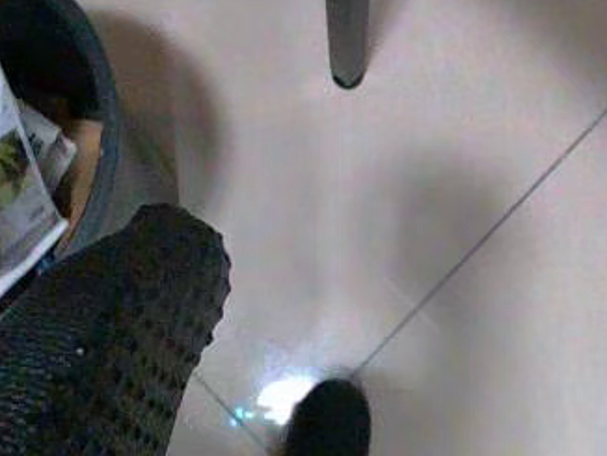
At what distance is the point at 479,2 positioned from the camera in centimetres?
68.0

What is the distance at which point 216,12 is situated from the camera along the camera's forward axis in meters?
0.704

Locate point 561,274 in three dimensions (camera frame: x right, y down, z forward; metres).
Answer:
(0.223, 0.041, 0.633)

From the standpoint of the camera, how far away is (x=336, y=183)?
0.667 metres

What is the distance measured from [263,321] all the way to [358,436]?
0.124 metres

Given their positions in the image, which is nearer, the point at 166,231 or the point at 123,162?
the point at 166,231

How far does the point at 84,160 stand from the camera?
25.81 inches

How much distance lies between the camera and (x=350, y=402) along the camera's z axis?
24.96 inches

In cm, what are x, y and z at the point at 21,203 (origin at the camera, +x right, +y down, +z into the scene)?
(-20.9, -1.9, 60.3)

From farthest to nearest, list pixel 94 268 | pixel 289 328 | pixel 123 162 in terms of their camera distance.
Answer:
pixel 289 328 → pixel 123 162 → pixel 94 268

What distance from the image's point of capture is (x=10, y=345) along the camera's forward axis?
0.072 metres

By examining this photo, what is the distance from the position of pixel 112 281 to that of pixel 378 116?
60.6cm

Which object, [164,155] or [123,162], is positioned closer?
[123,162]

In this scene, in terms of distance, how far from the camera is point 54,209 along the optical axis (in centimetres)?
63.9

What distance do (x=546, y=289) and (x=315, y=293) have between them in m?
0.199

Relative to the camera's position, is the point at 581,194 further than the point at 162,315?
Yes

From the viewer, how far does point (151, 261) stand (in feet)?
0.288

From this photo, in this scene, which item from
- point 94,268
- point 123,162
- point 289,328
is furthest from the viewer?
point 289,328

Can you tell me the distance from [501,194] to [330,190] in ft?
0.495

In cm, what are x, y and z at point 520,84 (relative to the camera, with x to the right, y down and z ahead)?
(19.7, -13.0, 66.2)

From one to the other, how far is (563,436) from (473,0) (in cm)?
39.6

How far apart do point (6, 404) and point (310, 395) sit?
0.588 meters

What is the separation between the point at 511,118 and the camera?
658mm
